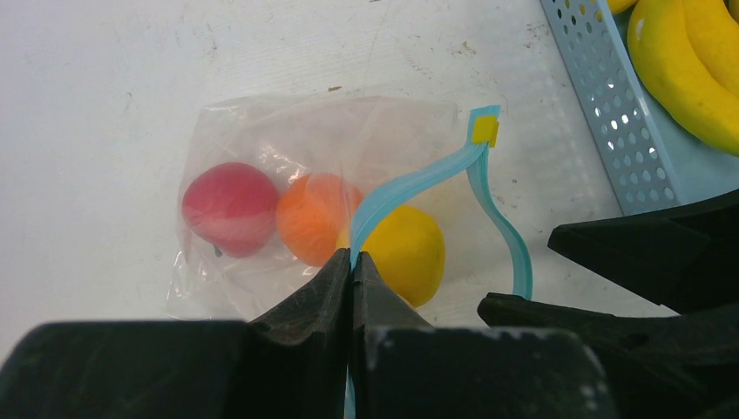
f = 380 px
Operator: Suppose I mirror this picture across its horizontal axis. Would the red apple seen at <229, 200> then appear on the right or left?
Robot: Left.
Operator: Should someone behind the camera, looking the same way, grab the red apple seen at <229, 200> with their left or right hand to avoid reaching across their body?
Robot: Left.
